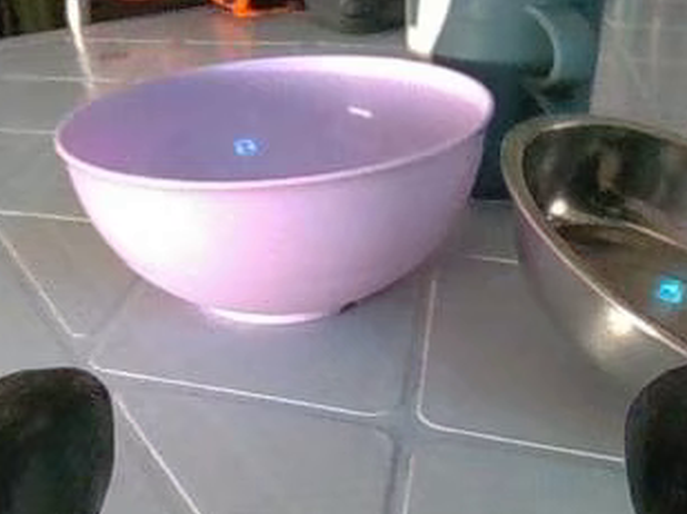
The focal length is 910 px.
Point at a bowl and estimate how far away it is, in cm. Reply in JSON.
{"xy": [272, 190], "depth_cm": 23.3}
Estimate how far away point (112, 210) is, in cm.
25.7
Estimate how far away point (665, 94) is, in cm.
51.2
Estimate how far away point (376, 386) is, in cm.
26.5
